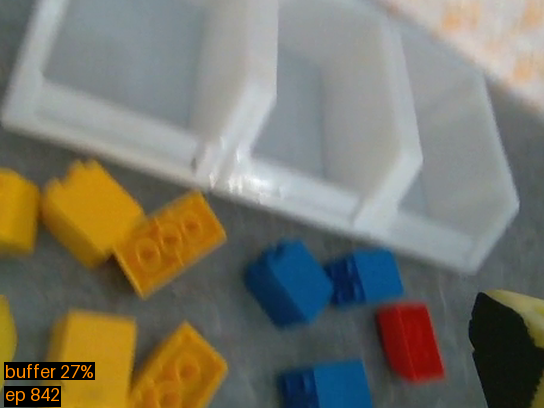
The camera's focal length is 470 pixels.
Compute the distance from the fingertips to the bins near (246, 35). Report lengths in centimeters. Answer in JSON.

{"value_cm": 21.6}

